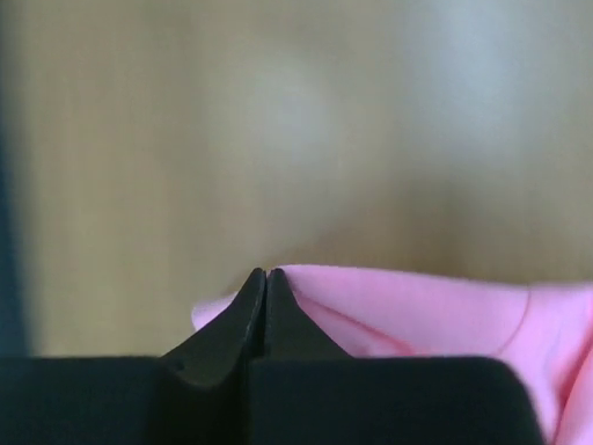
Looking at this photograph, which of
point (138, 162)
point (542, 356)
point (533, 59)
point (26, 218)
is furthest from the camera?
point (26, 218)

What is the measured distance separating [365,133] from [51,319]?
209 mm

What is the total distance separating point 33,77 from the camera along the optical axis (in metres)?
0.251

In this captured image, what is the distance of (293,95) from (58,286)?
17.5 centimetres

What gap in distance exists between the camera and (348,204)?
0.208 m

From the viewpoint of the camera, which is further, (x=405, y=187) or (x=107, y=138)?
(x=107, y=138)

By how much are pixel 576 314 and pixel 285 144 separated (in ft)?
0.437

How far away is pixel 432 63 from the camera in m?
0.191

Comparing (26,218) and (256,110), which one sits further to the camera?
(26,218)

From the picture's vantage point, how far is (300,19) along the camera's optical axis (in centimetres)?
20.5

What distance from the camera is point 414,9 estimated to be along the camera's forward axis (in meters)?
0.191

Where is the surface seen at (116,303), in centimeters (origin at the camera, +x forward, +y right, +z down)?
(25.0, -10.0, 4.5)

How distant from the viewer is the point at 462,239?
0.640 ft

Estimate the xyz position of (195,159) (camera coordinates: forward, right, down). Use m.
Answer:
(0.227, -0.051, -0.032)

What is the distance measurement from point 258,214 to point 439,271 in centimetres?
8.7

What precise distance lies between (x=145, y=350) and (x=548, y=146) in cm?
21.8

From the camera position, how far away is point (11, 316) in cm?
27.5

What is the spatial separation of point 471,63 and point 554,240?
0.079 meters

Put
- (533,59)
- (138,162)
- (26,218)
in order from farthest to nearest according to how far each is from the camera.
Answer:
(26,218) > (138,162) > (533,59)

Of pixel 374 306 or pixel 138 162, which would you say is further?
pixel 138 162

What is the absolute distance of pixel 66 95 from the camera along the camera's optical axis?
0.246 m

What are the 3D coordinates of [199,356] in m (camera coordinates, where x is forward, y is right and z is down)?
(0.080, -0.017, 0.023)

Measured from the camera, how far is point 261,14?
21.0cm
